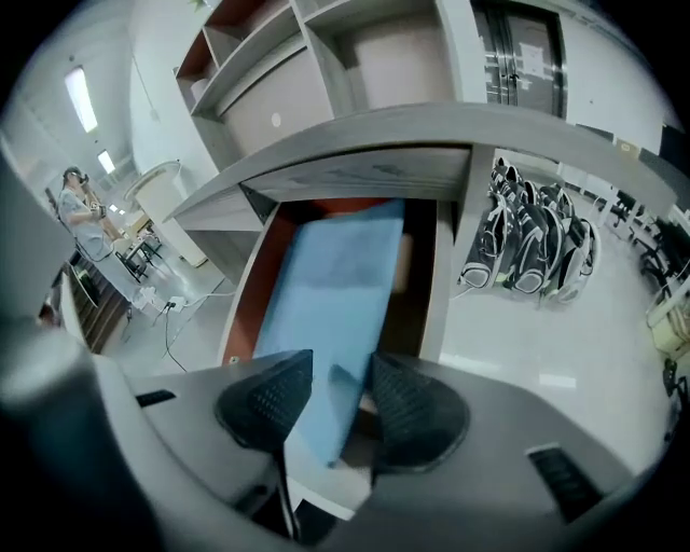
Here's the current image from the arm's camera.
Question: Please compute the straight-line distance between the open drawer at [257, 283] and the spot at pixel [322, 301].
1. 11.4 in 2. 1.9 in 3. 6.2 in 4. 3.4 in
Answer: 4

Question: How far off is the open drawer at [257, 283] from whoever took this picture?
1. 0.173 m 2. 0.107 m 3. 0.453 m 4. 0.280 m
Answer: 1

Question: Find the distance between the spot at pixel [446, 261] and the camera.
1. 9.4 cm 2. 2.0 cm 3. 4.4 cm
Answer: 1

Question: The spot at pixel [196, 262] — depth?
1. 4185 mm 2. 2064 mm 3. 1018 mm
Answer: 3

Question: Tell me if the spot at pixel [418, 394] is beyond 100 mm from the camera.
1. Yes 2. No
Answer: 2

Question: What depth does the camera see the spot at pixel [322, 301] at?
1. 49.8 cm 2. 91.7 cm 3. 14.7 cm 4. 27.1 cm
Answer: 3

